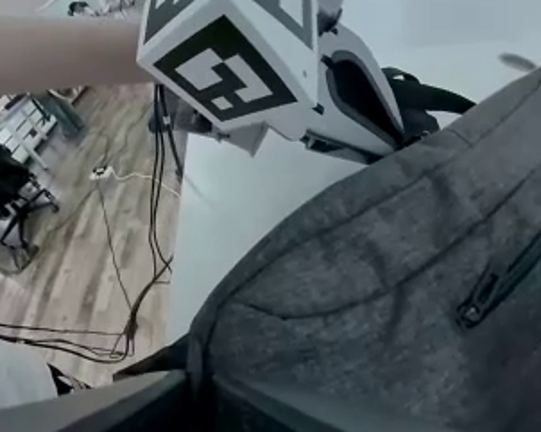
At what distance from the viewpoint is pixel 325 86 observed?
16.6 centimetres

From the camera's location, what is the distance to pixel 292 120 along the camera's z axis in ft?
0.484

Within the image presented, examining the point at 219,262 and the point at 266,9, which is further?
the point at 219,262

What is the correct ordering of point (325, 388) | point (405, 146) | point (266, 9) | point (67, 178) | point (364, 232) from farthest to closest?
point (67, 178) → point (405, 146) → point (364, 232) → point (325, 388) → point (266, 9)

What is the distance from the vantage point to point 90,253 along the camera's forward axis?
136.2cm

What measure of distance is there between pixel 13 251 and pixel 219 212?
2181 mm

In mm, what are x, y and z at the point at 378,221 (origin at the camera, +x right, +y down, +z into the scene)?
(62, 3, 158)

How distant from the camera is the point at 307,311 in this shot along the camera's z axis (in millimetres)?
136

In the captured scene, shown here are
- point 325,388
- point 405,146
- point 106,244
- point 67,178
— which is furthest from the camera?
point 67,178

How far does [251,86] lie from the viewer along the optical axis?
109 millimetres

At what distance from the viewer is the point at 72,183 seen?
1905 millimetres

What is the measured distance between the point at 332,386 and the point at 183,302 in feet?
0.408

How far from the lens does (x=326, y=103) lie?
16.7 centimetres

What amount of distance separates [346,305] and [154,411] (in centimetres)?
10.6

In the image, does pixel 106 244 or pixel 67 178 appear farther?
pixel 67 178

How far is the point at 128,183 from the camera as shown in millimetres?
1730

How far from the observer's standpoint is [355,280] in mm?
147

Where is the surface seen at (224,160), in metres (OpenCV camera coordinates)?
(-0.050, -0.064, 0.305)

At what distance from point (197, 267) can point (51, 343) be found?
1447 millimetres

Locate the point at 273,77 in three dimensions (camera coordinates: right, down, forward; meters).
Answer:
(0.003, -0.054, 0.102)

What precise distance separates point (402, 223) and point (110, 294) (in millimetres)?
1391

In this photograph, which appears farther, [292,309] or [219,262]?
[219,262]

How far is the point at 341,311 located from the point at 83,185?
232.6 centimetres
